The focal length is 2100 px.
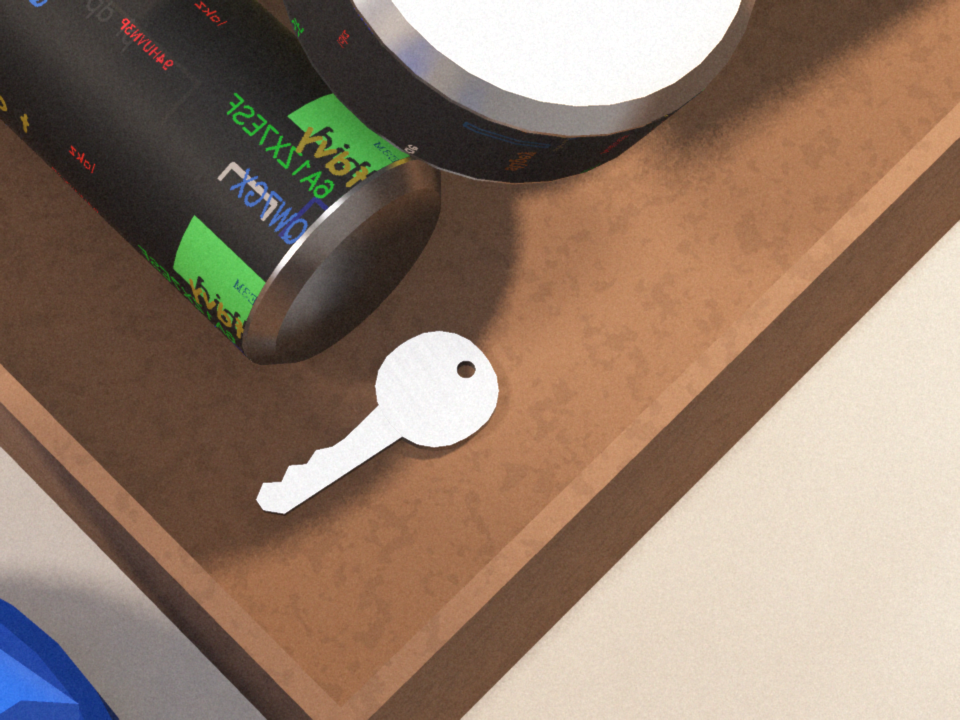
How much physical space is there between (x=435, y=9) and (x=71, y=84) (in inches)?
3.37

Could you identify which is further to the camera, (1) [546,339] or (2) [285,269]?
(1) [546,339]

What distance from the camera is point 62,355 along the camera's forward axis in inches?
17.07

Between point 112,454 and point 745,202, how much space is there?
142 mm

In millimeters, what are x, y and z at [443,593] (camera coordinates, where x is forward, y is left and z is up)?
(416, 7, -46)

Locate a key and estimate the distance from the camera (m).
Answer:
(404, 413), 0.426 m

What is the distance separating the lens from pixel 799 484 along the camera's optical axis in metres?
0.428

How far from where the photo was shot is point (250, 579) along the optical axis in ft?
1.368

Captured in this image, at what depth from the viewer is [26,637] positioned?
381 mm

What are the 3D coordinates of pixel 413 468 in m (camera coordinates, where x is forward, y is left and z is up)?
(0.425, 0.013, -0.022)

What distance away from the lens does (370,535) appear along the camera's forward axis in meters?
0.420

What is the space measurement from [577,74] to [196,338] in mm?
114

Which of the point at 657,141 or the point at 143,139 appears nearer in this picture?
the point at 143,139

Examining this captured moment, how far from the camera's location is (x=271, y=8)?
46.2 cm

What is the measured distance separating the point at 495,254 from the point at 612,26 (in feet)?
0.282

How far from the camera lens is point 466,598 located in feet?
1.123

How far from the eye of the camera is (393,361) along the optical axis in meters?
0.430

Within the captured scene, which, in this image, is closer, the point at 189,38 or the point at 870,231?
the point at 870,231
